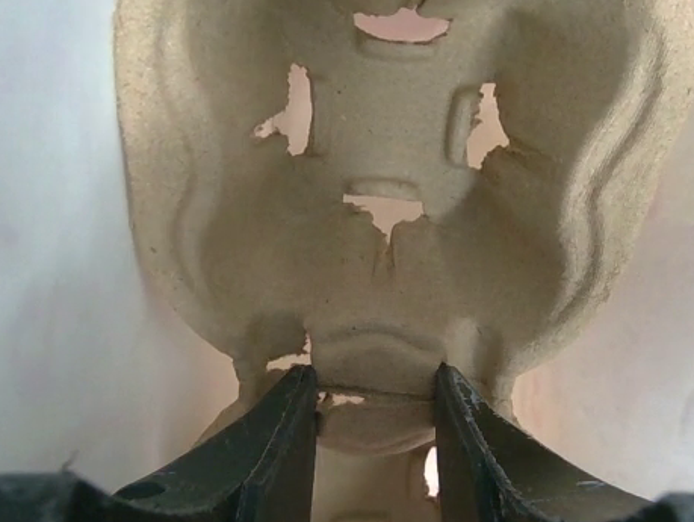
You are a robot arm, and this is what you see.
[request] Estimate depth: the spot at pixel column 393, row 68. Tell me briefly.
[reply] The spot at pixel column 393, row 68 is at a depth of 0.145 m.
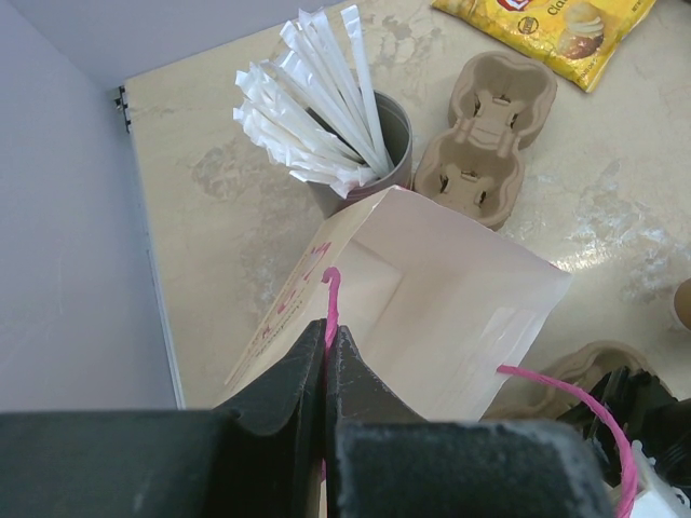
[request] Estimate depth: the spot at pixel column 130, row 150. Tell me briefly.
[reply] The spot at pixel column 130, row 150 is at a depth of 0.586 m.
